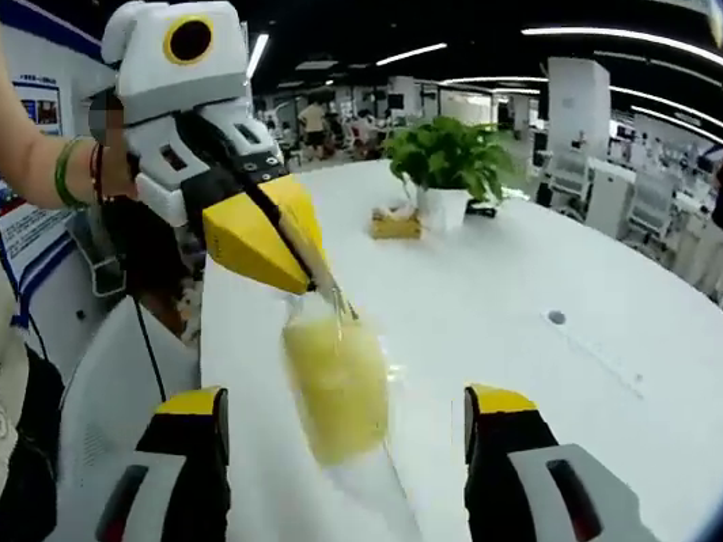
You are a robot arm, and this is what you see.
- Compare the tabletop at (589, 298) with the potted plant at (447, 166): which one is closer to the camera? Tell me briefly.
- I'd say the tabletop.
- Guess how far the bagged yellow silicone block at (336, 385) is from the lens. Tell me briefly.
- 10.5 centimeters.
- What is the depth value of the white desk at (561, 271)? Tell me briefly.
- 57.6 centimeters.
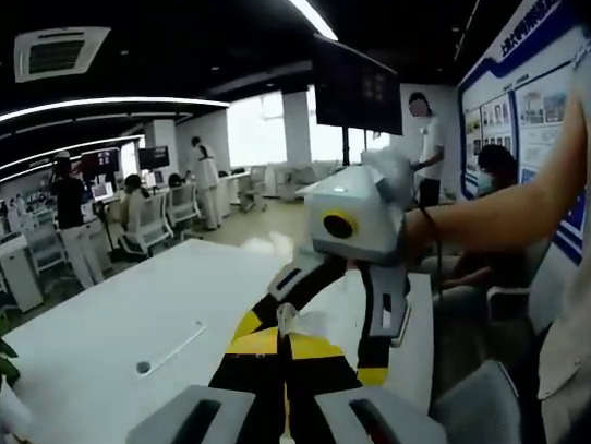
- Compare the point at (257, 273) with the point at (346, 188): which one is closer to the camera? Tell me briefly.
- I'd say the point at (346, 188).
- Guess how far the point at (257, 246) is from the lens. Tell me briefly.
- 308.5 centimeters.
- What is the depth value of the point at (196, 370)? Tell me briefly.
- 40.7 centimeters.
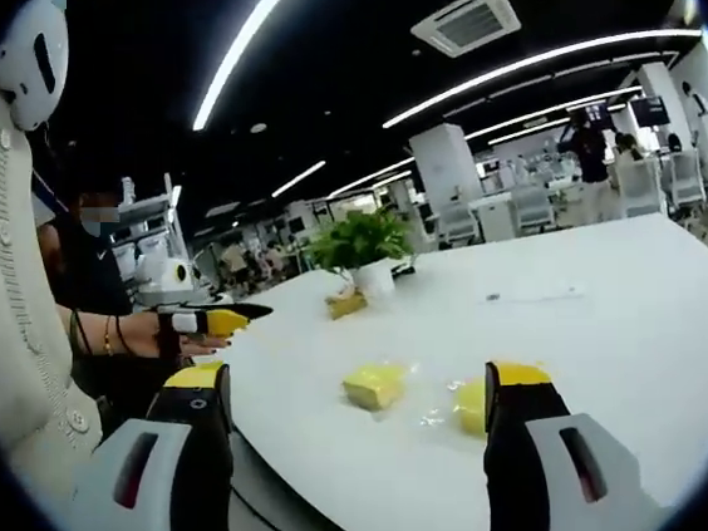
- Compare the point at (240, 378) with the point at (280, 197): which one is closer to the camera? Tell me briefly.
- I'd say the point at (240, 378).
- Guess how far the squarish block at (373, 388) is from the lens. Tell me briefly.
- 37.9 centimeters.
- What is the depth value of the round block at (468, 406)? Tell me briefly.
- 27.2 centimeters.
